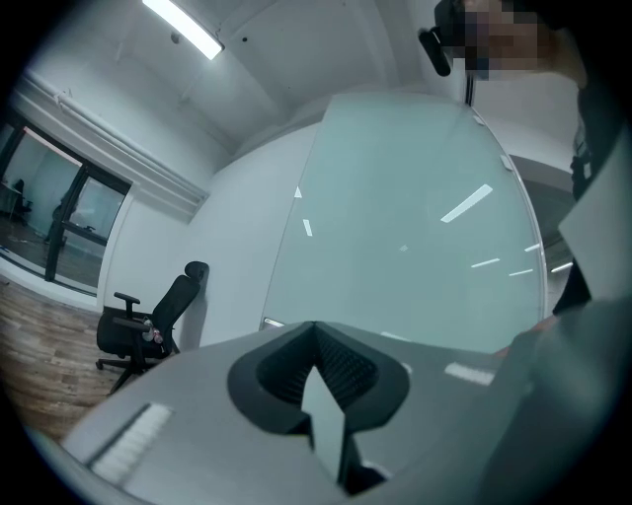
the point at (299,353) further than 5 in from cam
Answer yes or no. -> No.
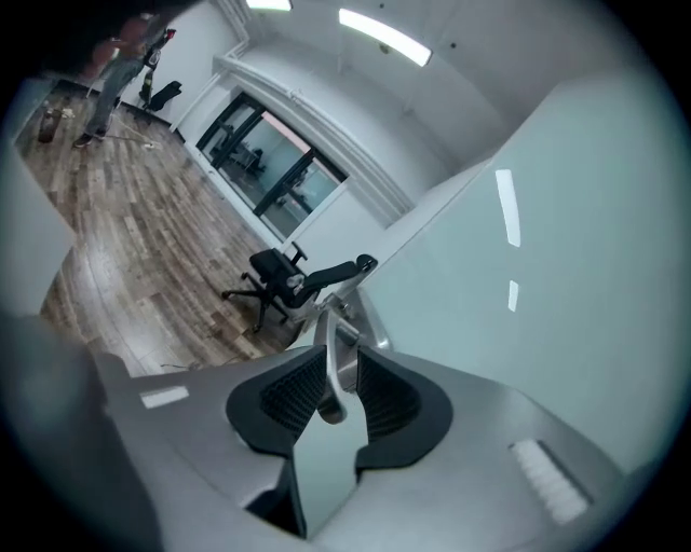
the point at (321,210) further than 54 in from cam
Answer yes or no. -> Yes.
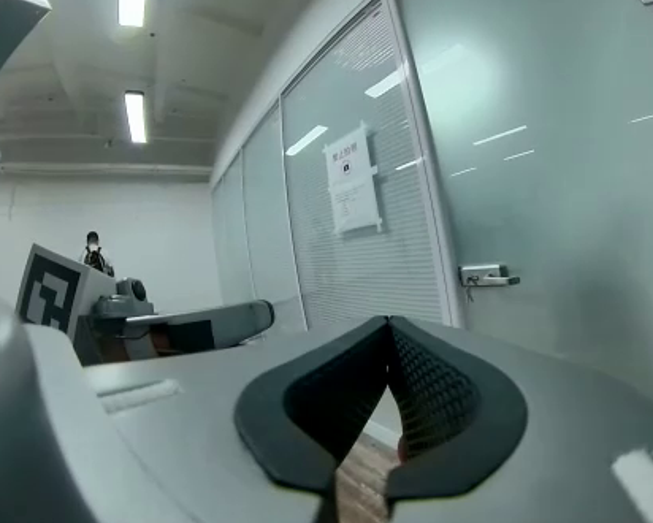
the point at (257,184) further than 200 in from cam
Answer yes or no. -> No.
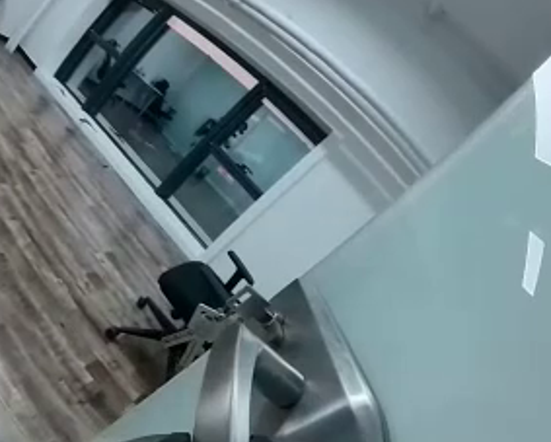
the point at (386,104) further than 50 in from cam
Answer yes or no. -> Yes.
